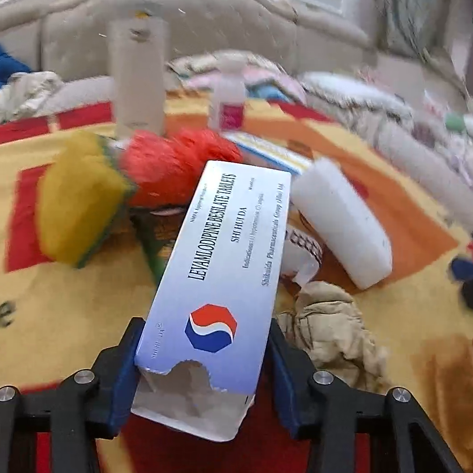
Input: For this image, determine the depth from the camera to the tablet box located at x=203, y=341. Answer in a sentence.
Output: It's about 9.4 cm away.
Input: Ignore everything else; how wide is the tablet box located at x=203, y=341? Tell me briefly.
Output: Probably around 4.4 cm.
